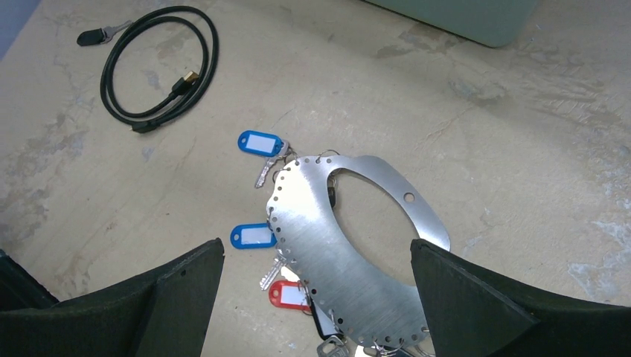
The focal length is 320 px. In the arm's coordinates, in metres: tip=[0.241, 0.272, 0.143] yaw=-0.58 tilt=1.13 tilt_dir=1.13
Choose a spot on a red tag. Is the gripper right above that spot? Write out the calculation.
Red tag: pixel (288, 294)
Spot straight below the gripper: (361, 257)
Error right in the image ≈ -0.064 m
Error up in the image ≈ -0.029 m
Image right, in the arm's axes = (cos(yaw), sin(yaw)) = (cos(-0.58), sin(-0.58)) = (0.836, -0.548)
Image up, in the arm's axes = (-sin(yaw), cos(yaw)) = (0.548, 0.836)
Move = error right × image right + error up × image up = -0.064 × (0.836, -0.548) + (-0.029) × (0.548, 0.836) = (-0.069, 0.011) m
Goal = tip + move = (0.241, 0.272) + (-0.069, 0.011) = (0.172, 0.283) m
Length of the move = √((-0.069)² + 0.011²) = 0.070 m
Lined up (within 0.02 m)? 0.070 ≥ 0.02, so no
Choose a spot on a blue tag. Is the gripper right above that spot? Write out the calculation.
Blue tag: pixel (257, 143)
Spot straight below the gripper: (361, 257)
Error right in the image ≈ -0.098 m
Error up in the image ≈ 0.111 m
Image right, in the arm's axes = (cos(yaw), sin(yaw)) = (cos(-0.58), sin(-0.58)) = (0.836, -0.548)
Image up, in the arm's axes = (-sin(yaw), cos(yaw)) = (0.548, 0.836)
Move = error right × image right + error up × image up = -0.098 × (0.836, -0.548) + 0.111 × (0.548, 0.836) = (-0.021, 0.147) m
Goal = tip + move = (0.241, 0.272) + (-0.021, 0.147) = (0.220, 0.419) m
Length of the move = √((-0.021)² + 0.147²) = 0.148 m
Lined up (within 0.02 m)? 0.148 ≥ 0.02, so no
